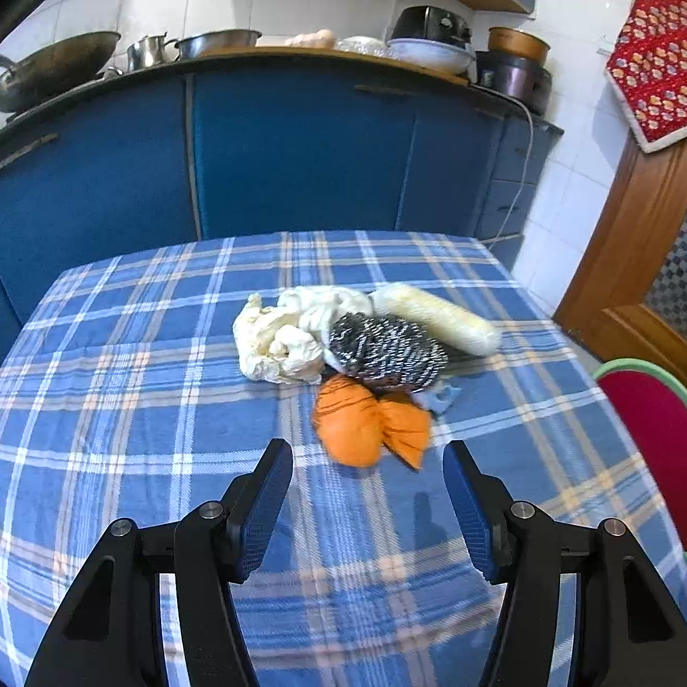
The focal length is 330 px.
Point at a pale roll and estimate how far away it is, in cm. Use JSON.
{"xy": [438, 317], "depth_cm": 18.5}
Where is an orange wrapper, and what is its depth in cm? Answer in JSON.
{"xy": [373, 427], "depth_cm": 16.3}
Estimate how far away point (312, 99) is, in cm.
41.9
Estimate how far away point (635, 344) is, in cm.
95.6
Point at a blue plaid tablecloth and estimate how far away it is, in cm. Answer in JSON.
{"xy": [113, 423], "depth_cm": 16.0}
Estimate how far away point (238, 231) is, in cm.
52.0
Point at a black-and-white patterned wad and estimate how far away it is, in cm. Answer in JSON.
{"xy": [388, 351], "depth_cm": 16.5}
